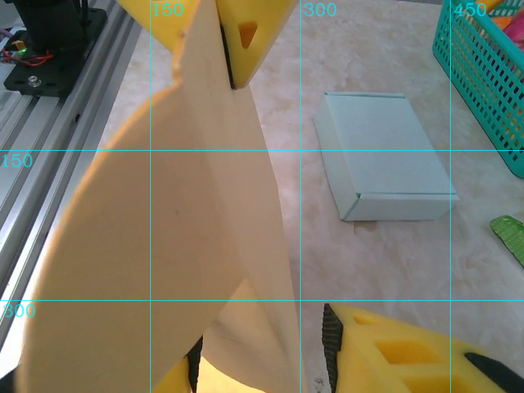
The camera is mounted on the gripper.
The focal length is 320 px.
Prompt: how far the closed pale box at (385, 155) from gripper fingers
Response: 26.8 cm

